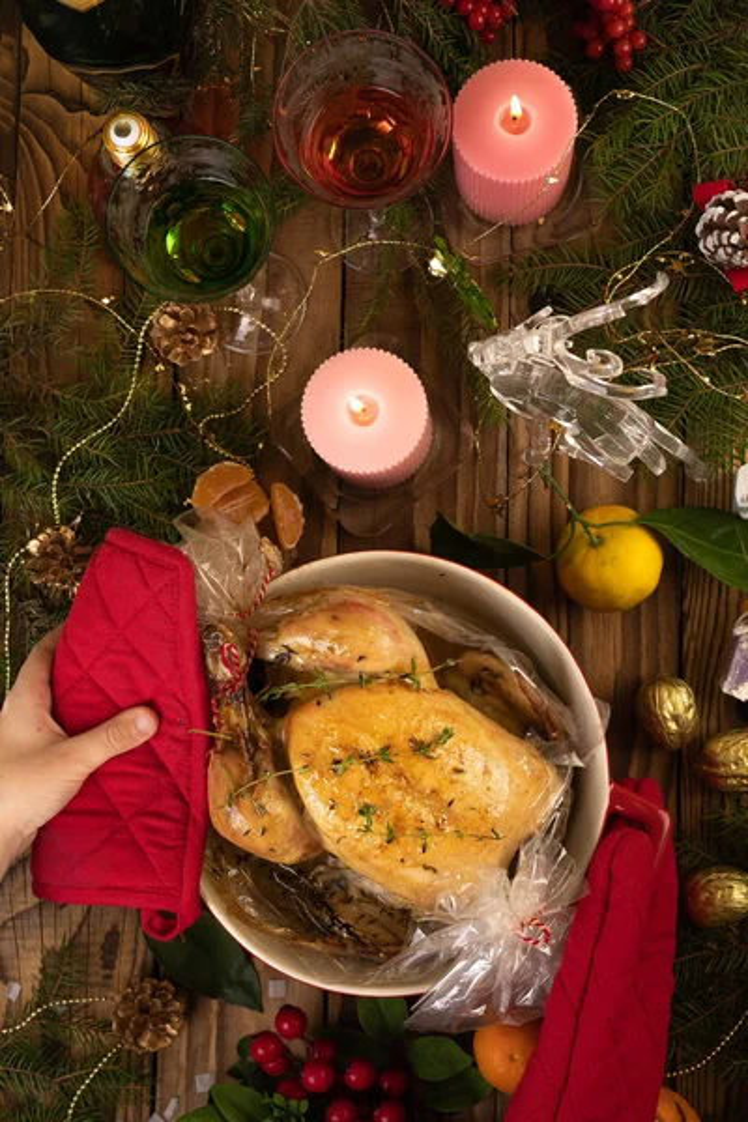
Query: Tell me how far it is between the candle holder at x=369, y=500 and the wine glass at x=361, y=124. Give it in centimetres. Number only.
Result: 22.0
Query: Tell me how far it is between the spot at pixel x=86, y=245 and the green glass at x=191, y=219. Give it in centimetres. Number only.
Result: 8.5
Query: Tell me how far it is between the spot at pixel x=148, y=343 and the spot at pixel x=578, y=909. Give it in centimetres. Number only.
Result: 42.4
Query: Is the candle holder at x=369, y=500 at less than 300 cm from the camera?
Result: Yes
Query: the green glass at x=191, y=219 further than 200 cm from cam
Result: No
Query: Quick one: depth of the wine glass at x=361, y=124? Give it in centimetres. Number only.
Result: 108.1
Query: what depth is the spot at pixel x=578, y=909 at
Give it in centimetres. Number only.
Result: 99.1
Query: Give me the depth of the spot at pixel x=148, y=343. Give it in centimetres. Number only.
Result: 113.0
